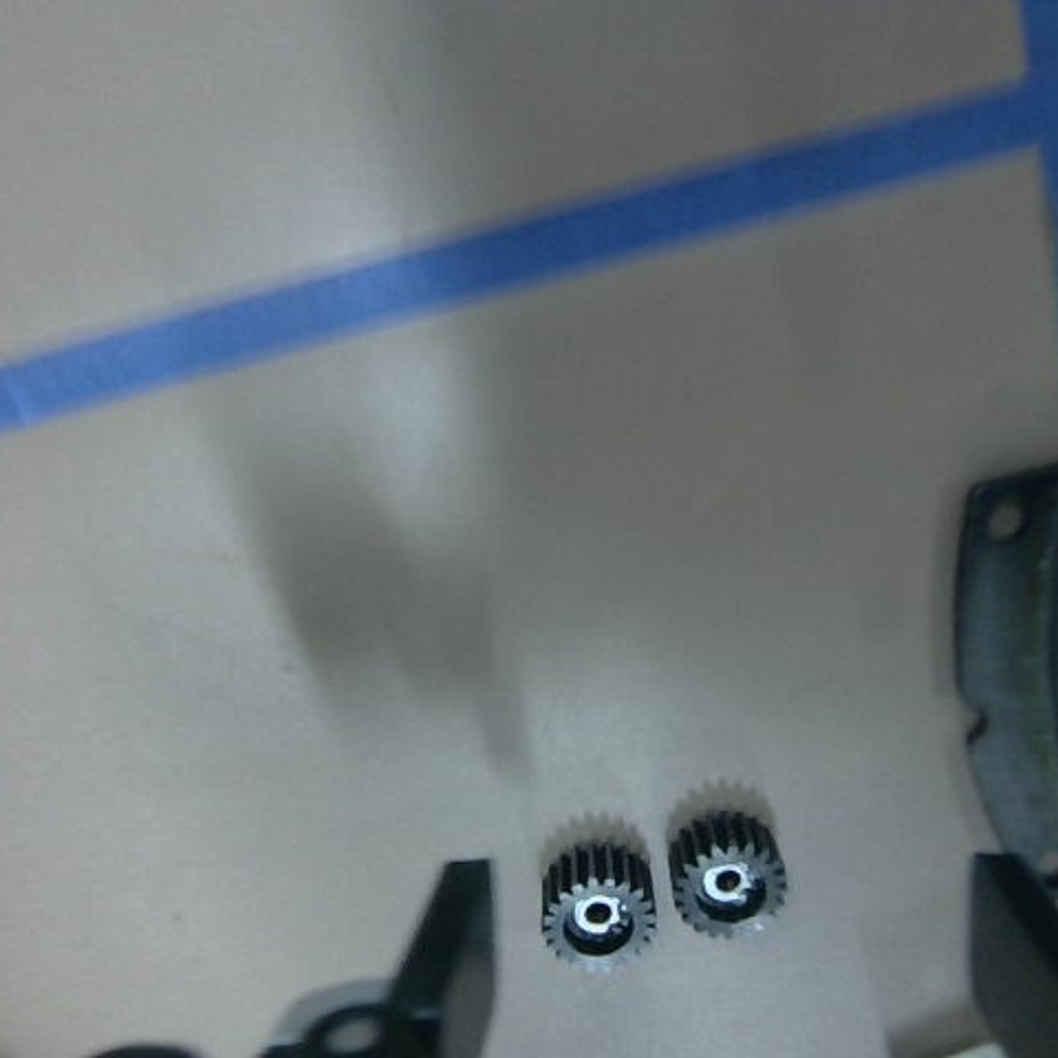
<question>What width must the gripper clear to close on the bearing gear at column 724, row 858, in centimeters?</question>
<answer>2.3 centimeters</answer>
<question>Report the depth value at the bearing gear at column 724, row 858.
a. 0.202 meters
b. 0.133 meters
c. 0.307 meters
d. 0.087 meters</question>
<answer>a</answer>
